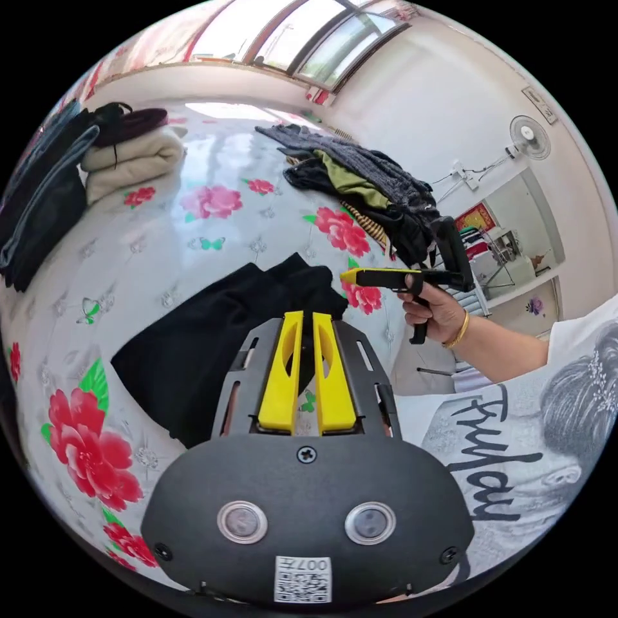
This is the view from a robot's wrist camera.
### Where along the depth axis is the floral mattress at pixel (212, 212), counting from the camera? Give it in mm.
324 millimeters

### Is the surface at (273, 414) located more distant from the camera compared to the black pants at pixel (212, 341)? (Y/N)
N

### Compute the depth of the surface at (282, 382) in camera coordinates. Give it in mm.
75 millimeters

